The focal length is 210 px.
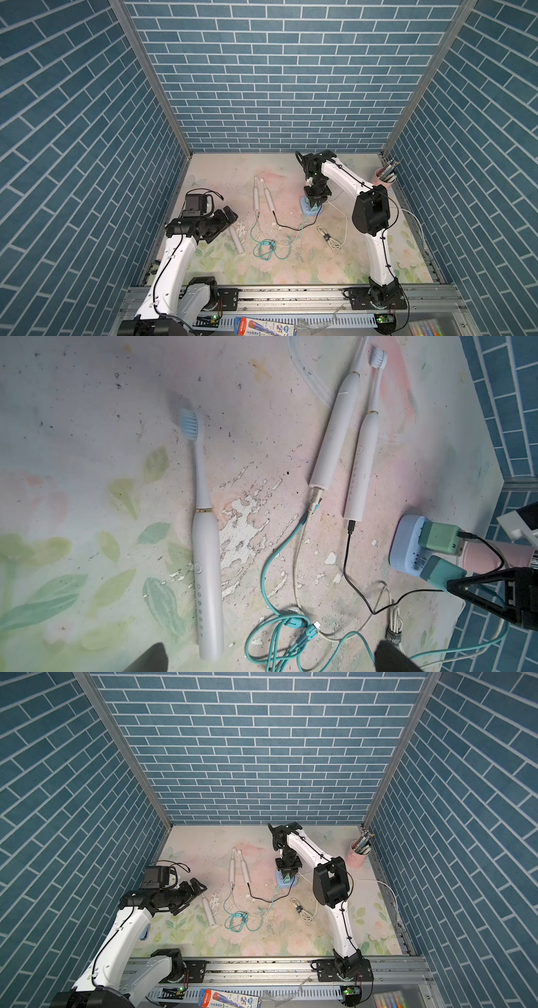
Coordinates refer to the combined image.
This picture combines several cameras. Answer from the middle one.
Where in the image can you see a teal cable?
[276,633]

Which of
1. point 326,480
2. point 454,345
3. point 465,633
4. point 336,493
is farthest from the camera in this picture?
point 465,633

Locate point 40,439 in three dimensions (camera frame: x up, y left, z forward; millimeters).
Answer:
(39, 151, 145)

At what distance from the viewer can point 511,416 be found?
51.6cm

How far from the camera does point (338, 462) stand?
0.945 ft

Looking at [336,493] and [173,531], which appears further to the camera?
[336,493]

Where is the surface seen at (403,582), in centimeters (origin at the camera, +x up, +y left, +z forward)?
(-14.5, -26.6, 40.6)

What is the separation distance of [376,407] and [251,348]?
7.61 inches

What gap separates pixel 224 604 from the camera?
219 mm

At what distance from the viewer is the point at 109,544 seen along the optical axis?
6.52 inches

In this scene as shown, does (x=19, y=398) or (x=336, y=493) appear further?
(x=336, y=493)

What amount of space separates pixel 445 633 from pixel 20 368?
0.870 m

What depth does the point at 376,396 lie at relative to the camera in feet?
1.007

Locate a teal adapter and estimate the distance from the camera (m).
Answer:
[443,574], 0.309 m

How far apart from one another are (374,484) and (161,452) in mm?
294

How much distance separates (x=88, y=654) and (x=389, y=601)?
17.28 inches

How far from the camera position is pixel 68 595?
0.154 m

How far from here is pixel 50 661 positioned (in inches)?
5.90

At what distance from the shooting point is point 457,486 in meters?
0.487
